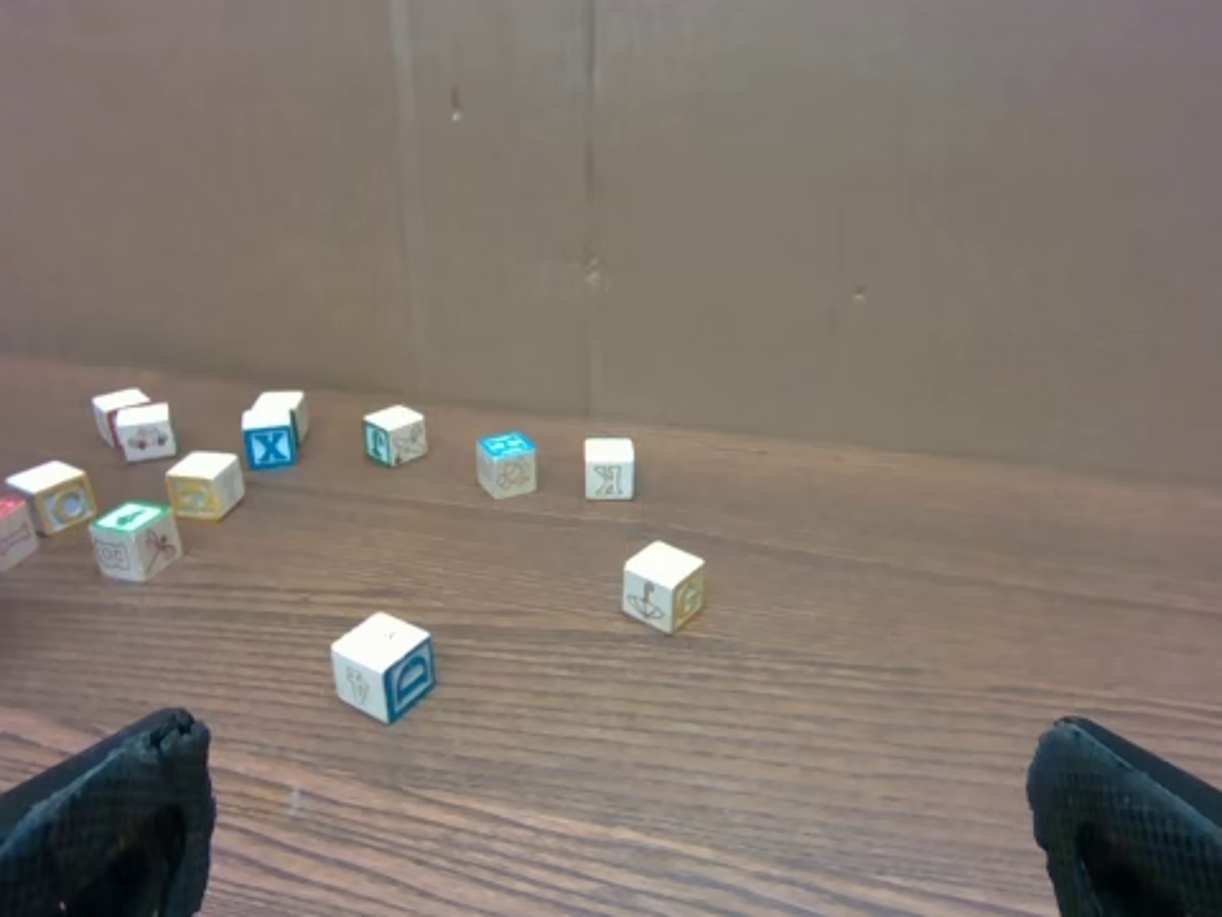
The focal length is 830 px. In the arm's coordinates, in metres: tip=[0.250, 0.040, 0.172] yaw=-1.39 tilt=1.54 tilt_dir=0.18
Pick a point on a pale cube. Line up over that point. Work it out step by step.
Pale cube: at (133, 538)
Spot straight below the gripper: below the image
Offset right in the image ≈ -0.258 m
Offset up in the image ≈ 0.288 m
Image right, in the arm's axes = (cos(yaw), sin(yaw)) = (cos(-1.39), sin(-1.39)) = (0.180, -0.984)
Image up, in the arm's axes = (-sin(yaw), cos(yaw)) = (0.984, 0.180)
Move = offset right × image right + offset up × image up = -0.258 × (0.180, -0.984) + 0.288 × (0.984, 0.180) = (0.237, 0.306) m
New position = tip + move = (0.250, 0.040) + (0.237, 0.306) = (0.487, 0.346) m
Length of the move = √(0.237² + 0.306²) = 0.387 m
Lined up to begin with (within 0.02 m)? 0.387 ≥ 0.02, so no
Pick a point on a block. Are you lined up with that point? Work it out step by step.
Block: at (383, 663)
Spot straight below the gripper: below the image
Offset right in the image ≈ -0.102 m
Offset up in the image ≈ 0.195 m
Image right, in the arm's axes = (cos(yaw), sin(yaw)) = (cos(-1.39), sin(-1.39)) = (0.180, -0.984)
Image up, in the arm's axes = (-sin(yaw), cos(yaw)) = (0.984, 0.180)
Move = offset right × image right + offset up × image up = -0.102 × (0.180, -0.984) + 0.195 × (0.984, 0.180) = (0.174, 0.135) m
New position = tip + move = (0.250, 0.040) + (0.174, 0.135) = (0.424, 0.175) m
Length of the move = √(0.174² + 0.135²) = 0.220 m
Lined up (within 0.02 m)? 0.220 ≥ 0.02, so no
